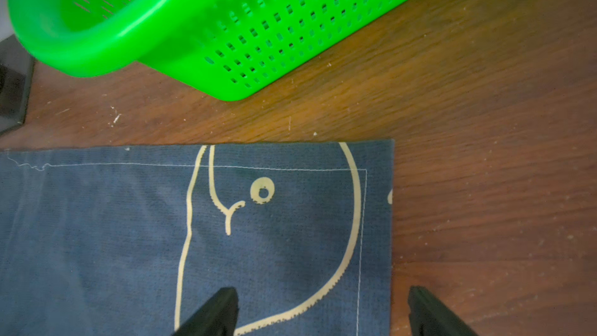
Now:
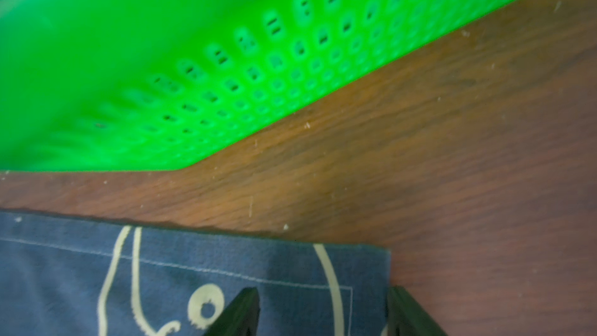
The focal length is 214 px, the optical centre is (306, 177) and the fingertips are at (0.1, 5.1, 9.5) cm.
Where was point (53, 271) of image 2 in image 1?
[153, 180]
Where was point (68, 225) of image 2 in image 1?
[162, 149]
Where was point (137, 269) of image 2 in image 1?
[213, 172]
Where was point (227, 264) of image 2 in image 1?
[276, 162]
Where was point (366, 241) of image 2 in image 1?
[374, 136]
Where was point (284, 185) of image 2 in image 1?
[313, 106]
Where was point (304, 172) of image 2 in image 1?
[327, 96]
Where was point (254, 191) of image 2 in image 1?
[291, 113]
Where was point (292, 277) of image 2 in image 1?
[324, 165]
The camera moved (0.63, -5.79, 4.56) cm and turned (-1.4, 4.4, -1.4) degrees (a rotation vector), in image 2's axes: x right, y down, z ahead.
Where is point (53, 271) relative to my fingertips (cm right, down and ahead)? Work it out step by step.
Match in image 1: (153, 180)
Lens distortion: small
Without the rotation = (153, 180) rotated by (1.4, -4.4, 1.4) degrees = (127, 171)
Shift in y = 171 - 271 = -100 px
Pixels from centre = 171 - 177 = -6 px
Depth = (focal length * move down - pixels from centre * move ahead) / shift = (214 * (-5.79) - (-6) * 4.56) / (-100) = (-1239.06 - (-27.36)) / (-100) = -1211.7 / (-100) = 12.1 cm
Right of the camera ~ -14.4 cm
Down from the camera ~ 5.0 cm
Offset = (right, down, depth) - fingertips = (-14.4, 5.0, 12.1) - (0.1, 5.1, 9.5) = (-14.5, -0.1, 2.6) cm
Is that point where the fingertips would close? no
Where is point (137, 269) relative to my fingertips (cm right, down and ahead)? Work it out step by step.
Match in image 1: (213, 172)
Lens distortion: small
Without the rotation = (213, 172) rotated by (1.4, -4.4, 1.4) degrees = (193, 164)
Shift in y = 164 - 269 = -105 px
Pixels from centre = 164 - 177 = -13 px
Depth = (focal length * move down - pixels from centre * move ahead) / shift = (214 * (-5.79) - (-13) * 4.56) / (-105) = (-1239.06 - (-59.28)) / (-105) = -1179.78 / (-105) = 11.2 cm
Right of the camera ~ -8.9 cm
Down from the camera ~ 4.5 cm
Offset = (right, down, depth) - fingertips = (-8.9, 4.5, 11.2) - (0.1, 5.1, 9.5) = (-9.0, -0.6, 1.7) cm
Is that point where the fingertips would close? no
